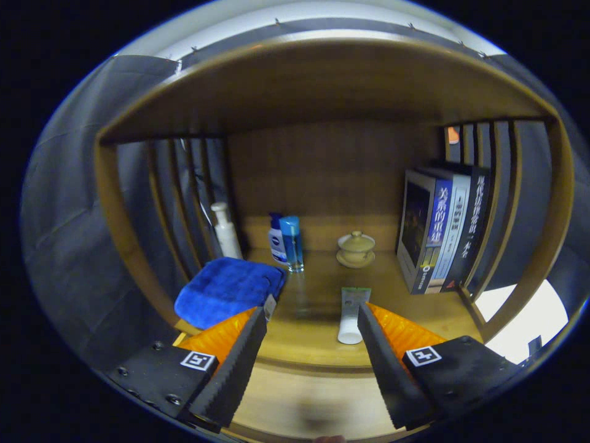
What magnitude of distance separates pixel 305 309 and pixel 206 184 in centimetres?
36.9

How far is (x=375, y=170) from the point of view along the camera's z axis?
443mm

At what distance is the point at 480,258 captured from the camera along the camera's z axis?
0.769 ft

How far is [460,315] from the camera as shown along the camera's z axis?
0.742ft

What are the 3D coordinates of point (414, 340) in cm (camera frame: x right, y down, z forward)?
(6.2, 7.2, 7.4)

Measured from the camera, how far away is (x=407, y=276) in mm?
365

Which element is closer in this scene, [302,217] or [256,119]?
[256,119]

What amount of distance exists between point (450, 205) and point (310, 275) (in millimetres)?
338

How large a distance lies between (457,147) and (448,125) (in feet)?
0.233

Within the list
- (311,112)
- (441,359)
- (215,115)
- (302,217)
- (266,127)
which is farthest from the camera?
(302,217)

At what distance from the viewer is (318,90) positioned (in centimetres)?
23.0

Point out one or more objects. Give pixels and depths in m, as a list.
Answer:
- worktop (312, 301): 0.355 m
- folded blue towel (227, 290): 0.326 m
- white pump bottle (225, 231): 0.455 m
- white tube (351, 317): 0.273 m
- small white-and-blue bottle (277, 240): 0.475 m
- saucer (357, 265): 0.439 m

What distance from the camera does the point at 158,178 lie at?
0.289m

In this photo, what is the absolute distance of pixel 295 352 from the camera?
0.240 meters

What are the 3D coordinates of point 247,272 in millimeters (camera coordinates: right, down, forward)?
(-92, 112, 369)

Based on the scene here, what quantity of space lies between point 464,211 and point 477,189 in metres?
0.050

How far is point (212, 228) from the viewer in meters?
0.448

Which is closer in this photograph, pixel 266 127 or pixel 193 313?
pixel 193 313
